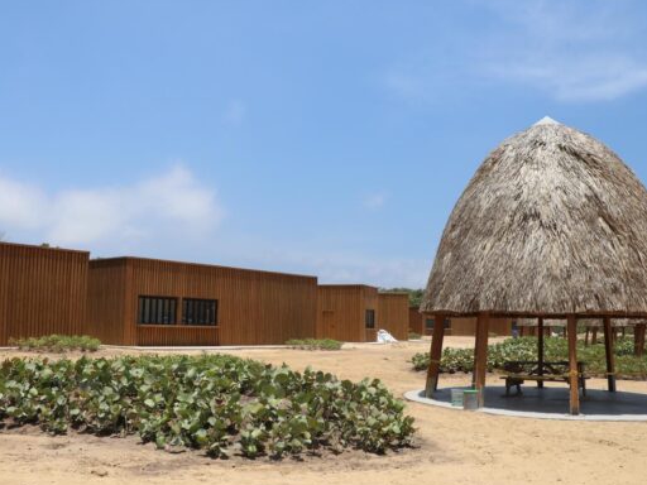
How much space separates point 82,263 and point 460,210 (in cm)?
1741

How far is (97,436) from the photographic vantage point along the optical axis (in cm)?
806

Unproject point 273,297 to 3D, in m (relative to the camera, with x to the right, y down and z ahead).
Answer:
(-2.39, 2.64, 33.04)

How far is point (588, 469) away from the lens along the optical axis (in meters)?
8.31

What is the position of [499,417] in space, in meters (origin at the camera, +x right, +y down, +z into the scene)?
(3.03, 3.01, 11.95)

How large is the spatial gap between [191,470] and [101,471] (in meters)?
0.88

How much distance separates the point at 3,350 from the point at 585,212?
18112 millimetres

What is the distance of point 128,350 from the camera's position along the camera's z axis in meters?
24.7

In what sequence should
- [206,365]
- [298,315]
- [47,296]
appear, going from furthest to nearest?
1. [298,315]
2. [47,296]
3. [206,365]

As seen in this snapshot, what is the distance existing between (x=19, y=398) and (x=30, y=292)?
1767cm

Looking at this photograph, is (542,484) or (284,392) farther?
(284,392)

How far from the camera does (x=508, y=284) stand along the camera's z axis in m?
12.2

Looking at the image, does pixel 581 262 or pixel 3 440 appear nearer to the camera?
pixel 3 440

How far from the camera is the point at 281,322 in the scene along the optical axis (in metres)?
33.3

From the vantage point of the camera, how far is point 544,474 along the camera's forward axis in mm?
7935

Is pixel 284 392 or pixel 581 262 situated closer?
pixel 284 392

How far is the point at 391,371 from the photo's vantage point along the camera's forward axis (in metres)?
20.5

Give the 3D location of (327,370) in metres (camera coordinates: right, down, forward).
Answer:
(0.12, 3.68, 19.81)

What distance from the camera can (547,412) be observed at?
1269 cm

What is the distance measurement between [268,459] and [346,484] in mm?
1128

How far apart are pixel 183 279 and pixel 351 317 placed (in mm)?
13163

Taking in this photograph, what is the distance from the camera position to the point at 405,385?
676 inches

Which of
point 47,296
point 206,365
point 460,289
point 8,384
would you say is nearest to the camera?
point 8,384
